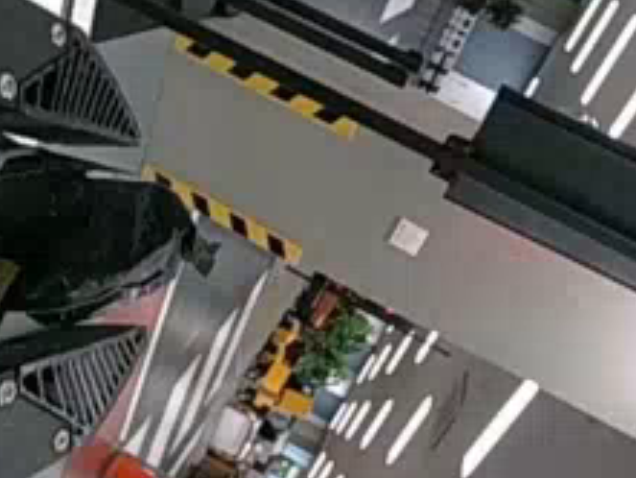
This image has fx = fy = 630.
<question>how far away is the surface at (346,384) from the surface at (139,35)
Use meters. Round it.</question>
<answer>approximately 9.09m</answer>
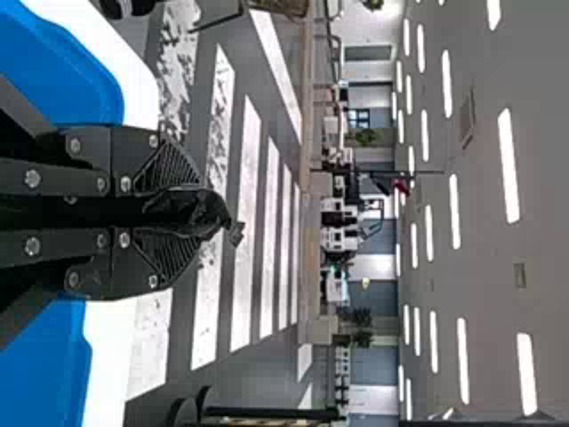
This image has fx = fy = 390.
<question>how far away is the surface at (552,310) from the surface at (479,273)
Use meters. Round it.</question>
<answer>approximately 1.91m</answer>
